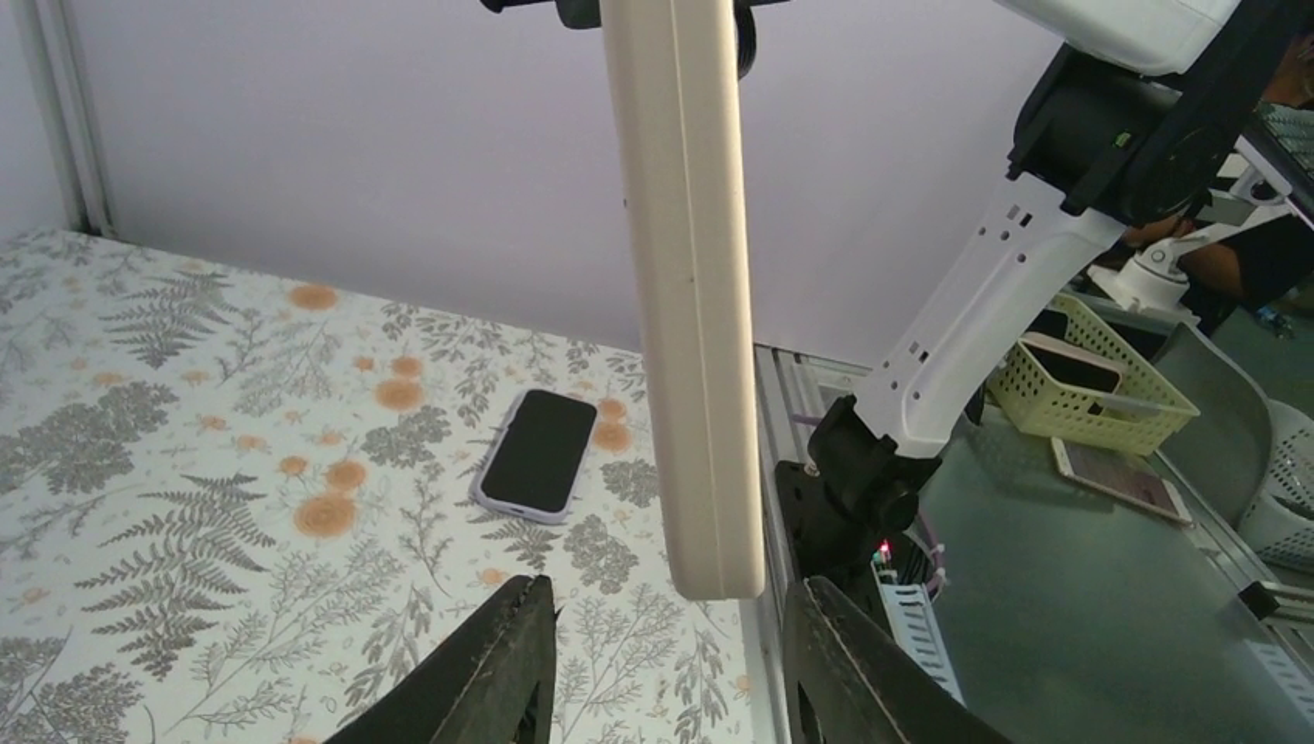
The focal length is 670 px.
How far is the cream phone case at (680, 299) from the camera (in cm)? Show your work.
Physical span: about 1.2 cm
Opposite edges: (639, 302), (751, 294)
Span in the image = sqrt((751 - 639)^2 + (302 - 294)^2) = 112 px
Distance = focal length * physical span / span in the image = 670 * 1.2 / 112 = 7.2 cm
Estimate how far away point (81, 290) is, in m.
0.602
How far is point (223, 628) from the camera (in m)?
0.406
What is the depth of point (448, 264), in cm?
76.1
